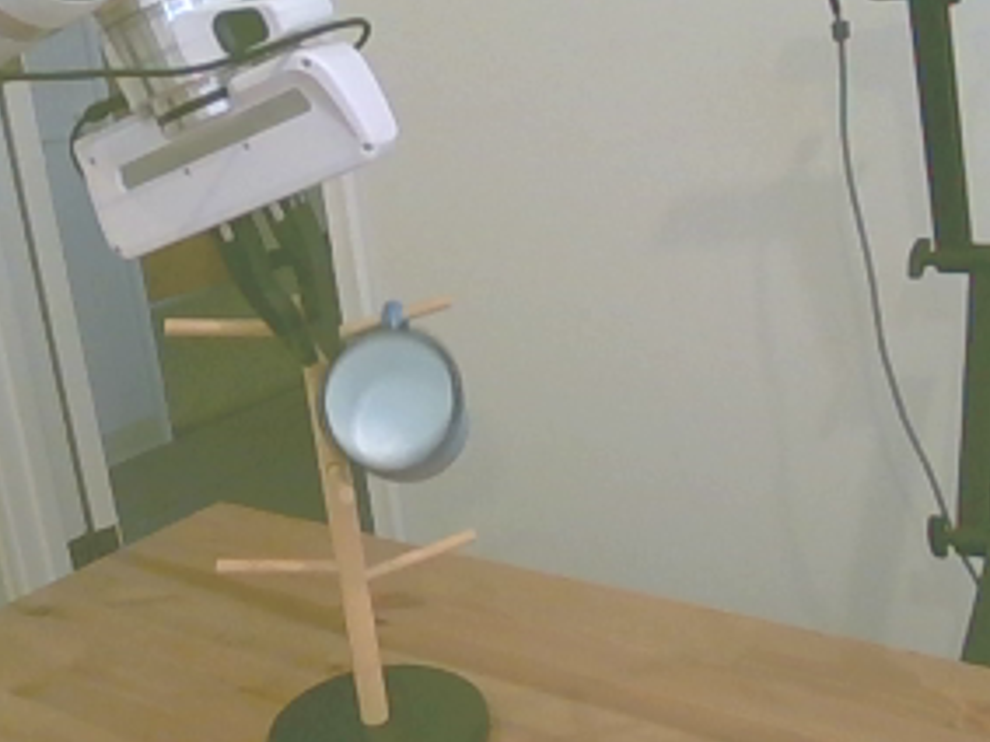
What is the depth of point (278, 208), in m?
0.803
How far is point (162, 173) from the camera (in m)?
0.818
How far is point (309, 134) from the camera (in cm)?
77.1
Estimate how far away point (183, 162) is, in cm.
81.0
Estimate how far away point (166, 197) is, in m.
0.822
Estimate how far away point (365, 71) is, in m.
0.772
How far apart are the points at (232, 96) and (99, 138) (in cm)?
9.9
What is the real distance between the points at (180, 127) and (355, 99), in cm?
11.7
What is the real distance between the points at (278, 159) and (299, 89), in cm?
4.2
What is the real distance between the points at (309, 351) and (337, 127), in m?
0.143
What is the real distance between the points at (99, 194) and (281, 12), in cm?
17.9
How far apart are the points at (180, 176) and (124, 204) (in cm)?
4.6
